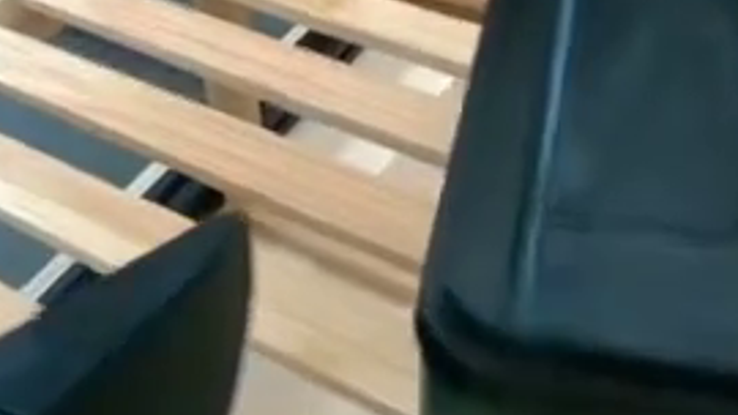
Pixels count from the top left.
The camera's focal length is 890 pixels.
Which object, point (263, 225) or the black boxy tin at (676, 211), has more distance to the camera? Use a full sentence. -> Of point (263, 225) and the black boxy tin at (676, 211), the camera is farther from point (263, 225).
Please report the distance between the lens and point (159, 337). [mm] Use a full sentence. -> The range from the camera to point (159, 337) is 78 mm.
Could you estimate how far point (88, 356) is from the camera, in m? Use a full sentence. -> The distance from the camera to point (88, 356) is 0.070 m.
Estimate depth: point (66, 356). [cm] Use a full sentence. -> The distance between the lens and point (66, 356) is 7.0 cm.
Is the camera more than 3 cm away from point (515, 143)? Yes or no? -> yes
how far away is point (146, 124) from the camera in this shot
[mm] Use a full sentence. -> The camera is separated from point (146, 124) by 196 mm.
